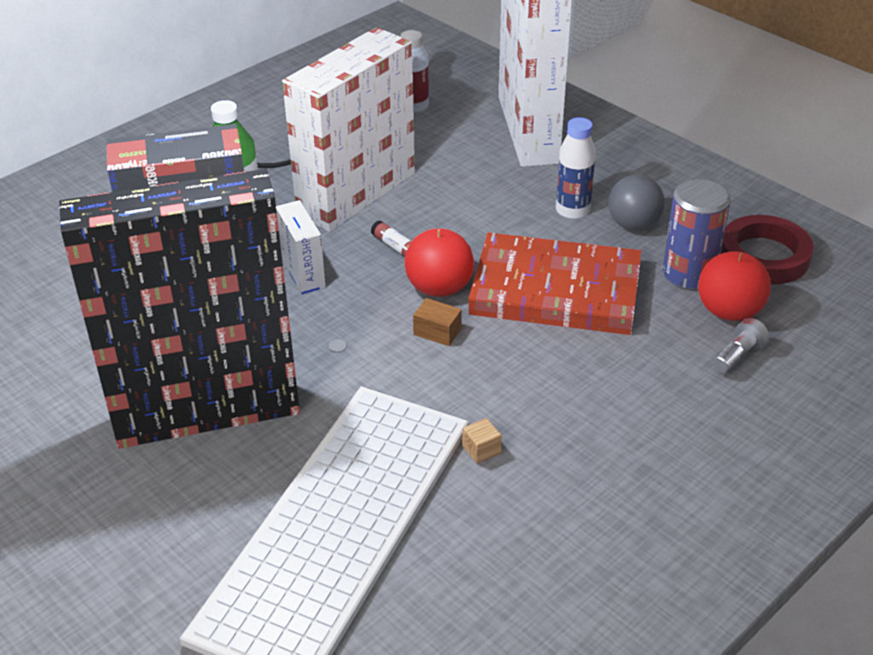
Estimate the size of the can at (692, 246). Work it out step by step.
True size ≈ 13.3 cm
Edge pixels: (686, 289), (704, 180)
Apparent size = sqrt((704 - 686)^2 + (289 - 180)^2) = 110 px
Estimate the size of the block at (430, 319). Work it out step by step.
True size ≈ 5.7 cm
Edge pixels: (413, 314), (460, 329)
Apparent size = sqrt((460 - 413)^2 + (329 - 314)^2) = 49 px
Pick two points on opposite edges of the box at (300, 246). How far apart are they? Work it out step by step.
True size ≈ 11.1 cm
Edge pixels: (296, 202), (306, 292)
Apparent size = sqrt((306 - 296)^2 + (292 - 202)^2) = 91 px
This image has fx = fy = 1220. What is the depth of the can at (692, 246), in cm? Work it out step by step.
Distance = focal length * true size / apparent size = 1220 * 13.3 / 110 = 147.5 cm
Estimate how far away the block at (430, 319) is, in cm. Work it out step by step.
Distance = focal length * true size / apparent size = 1220 * 5.7 / 49 = 141.9 cm
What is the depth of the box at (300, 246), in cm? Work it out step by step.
Distance = focal length * true size / apparent size = 1220 * 11.1 / 91 = 148.8 cm
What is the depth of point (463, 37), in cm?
196.9
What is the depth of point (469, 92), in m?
1.840
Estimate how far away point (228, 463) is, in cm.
128.2
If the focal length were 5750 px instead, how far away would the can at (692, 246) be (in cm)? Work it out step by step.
Distance = focal length * true size / apparent size = 5750 * 13.3 / 110 = 695.2 cm
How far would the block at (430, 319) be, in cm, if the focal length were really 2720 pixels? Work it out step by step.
Distance = focal length * true size / apparent size = 2720 * 5.7 / 49 = 316.4 cm
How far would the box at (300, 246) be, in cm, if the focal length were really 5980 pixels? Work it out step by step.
Distance = focal length * true size / apparent size = 5980 * 11.1 / 91 = 729.4 cm
